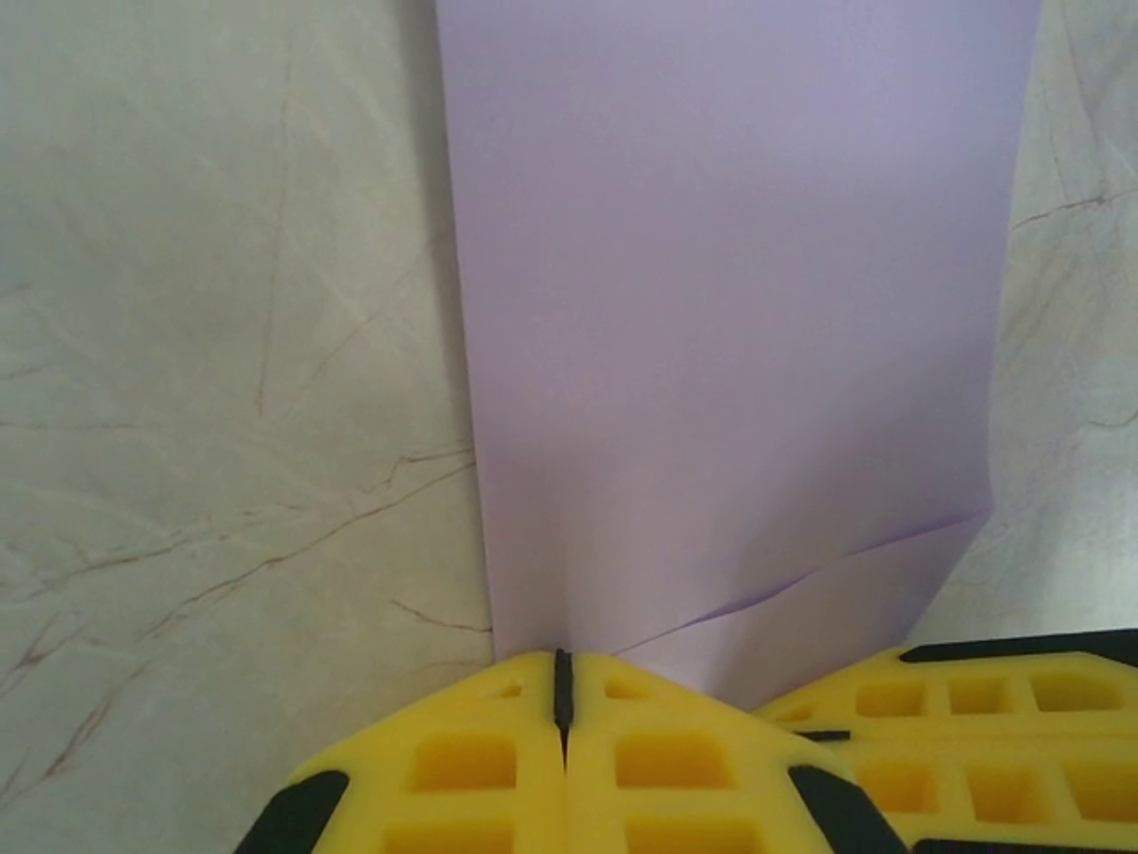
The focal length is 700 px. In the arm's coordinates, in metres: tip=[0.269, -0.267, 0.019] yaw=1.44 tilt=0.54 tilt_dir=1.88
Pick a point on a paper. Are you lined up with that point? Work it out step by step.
Paper: pixel (733, 209)
Going straight down, the gripper lands at: (556, 684)
Gap right in the image ≈ 0.025 m
Gap up in the image ≈ 0.063 m
Image right, in the arm's axes = (cos(yaw), sin(yaw)) = (cos(1.44), sin(1.44)) = (0.130, 0.991)
Image up, in the arm's axes = (-sin(yaw), cos(yaw)) = (-0.991, 0.130)
Move = gap right × image right + gap up × image up = 0.025 × (0.130, 0.991) + 0.063 × (-0.991, 0.130) = (-0.059, 0.033) m
New position = tip + move = (0.269, -0.267) + (-0.059, 0.033) = (0.210, -0.234) m
Distance to move = √((-0.059)² + 0.033²) = 0.068 m
Lined up (within 0.02 m)? 0.068 ≥ 0.02, so no
